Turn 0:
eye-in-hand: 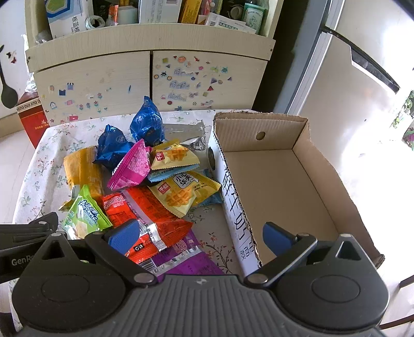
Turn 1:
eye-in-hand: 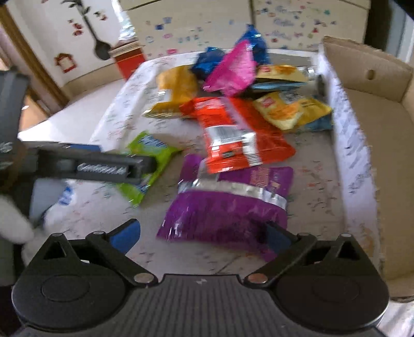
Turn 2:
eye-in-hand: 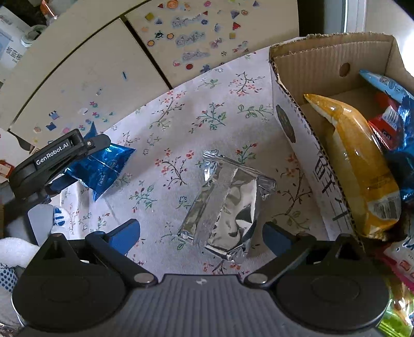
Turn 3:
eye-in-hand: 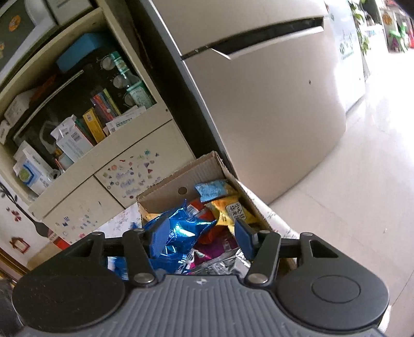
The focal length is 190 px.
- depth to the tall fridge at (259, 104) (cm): 45
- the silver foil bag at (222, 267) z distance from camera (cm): 21
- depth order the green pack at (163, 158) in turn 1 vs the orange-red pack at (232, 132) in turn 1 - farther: green pack
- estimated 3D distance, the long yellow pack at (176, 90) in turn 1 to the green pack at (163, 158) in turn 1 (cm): 9
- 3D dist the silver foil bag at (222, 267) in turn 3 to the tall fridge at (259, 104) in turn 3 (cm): 40
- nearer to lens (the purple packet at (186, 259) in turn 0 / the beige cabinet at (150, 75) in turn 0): purple packet
